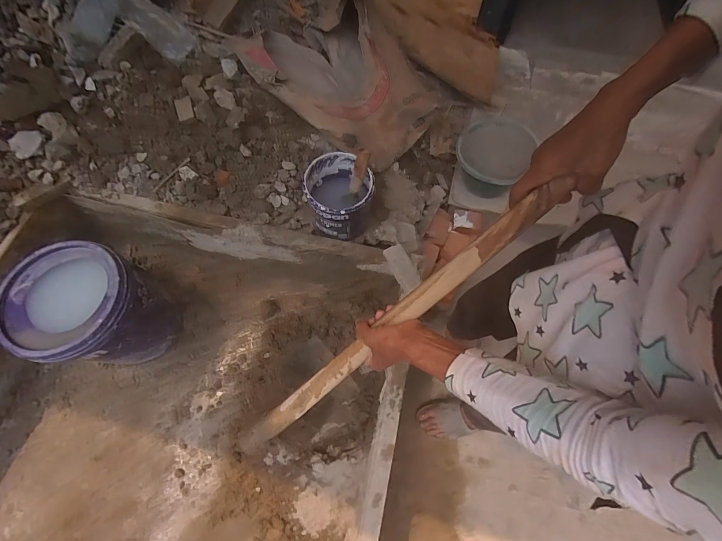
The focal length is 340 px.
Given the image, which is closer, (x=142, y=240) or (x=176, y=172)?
(x=176, y=172)

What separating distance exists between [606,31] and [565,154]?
70.06 inches

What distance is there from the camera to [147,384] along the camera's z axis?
1127 mm

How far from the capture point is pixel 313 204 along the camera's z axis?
86.8 centimetres

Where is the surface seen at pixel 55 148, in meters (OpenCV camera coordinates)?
(-0.889, -0.356, 1.003)

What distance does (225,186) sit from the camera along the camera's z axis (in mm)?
1053

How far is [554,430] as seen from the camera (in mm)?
313

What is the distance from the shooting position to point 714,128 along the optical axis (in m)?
0.226

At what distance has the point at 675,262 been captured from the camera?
0.776 ft

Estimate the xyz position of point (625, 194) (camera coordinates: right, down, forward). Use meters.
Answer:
(0.330, -0.095, 0.421)

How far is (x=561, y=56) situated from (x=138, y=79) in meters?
1.729

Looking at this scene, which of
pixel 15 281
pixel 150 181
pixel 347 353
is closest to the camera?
pixel 347 353

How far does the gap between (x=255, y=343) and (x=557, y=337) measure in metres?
0.990

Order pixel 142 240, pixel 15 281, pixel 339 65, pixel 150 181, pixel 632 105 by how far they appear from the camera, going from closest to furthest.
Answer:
pixel 632 105 → pixel 15 281 → pixel 150 181 → pixel 339 65 → pixel 142 240

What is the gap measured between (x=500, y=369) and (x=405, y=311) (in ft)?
0.505

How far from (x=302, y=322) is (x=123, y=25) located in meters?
1.054

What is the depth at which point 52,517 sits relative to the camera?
0.976 metres

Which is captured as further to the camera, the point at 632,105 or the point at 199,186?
the point at 199,186

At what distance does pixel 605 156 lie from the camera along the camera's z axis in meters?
0.364

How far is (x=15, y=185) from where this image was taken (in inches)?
39.24

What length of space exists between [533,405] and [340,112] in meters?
0.965

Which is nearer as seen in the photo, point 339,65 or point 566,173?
point 566,173

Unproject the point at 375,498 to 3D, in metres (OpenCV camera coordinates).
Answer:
(0.032, 0.492, 0.757)
